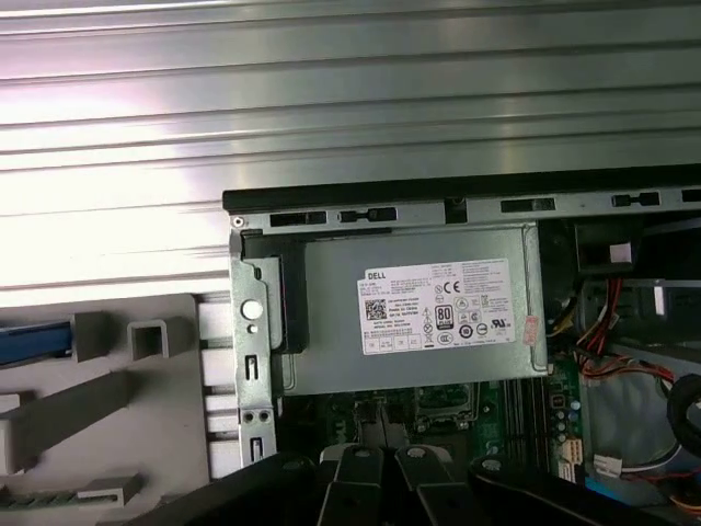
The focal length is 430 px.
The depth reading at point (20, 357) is 27.7 cm.
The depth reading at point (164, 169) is 37.4 cm.
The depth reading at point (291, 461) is 11.0 cm.
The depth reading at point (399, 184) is 20.8 cm.
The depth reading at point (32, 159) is 37.2 cm.
